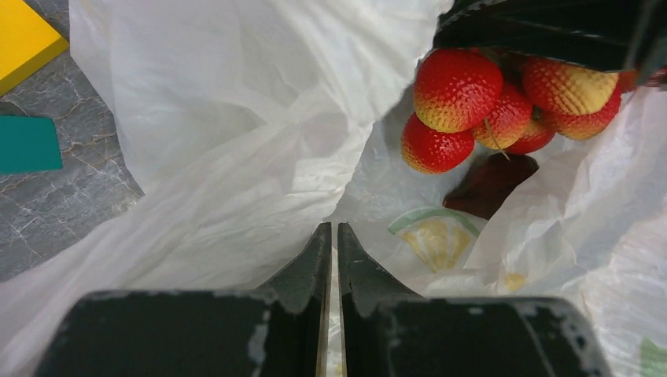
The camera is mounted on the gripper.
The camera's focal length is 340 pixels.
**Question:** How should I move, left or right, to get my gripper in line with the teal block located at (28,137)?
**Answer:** Left

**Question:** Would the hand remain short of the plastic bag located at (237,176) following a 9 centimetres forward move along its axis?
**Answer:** No

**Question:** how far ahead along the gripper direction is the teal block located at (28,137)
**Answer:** 3.8 centimetres

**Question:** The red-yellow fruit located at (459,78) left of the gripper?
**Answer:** No

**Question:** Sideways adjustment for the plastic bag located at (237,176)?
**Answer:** 5.3 centimetres left

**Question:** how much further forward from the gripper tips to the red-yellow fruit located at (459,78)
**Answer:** 5.0 centimetres

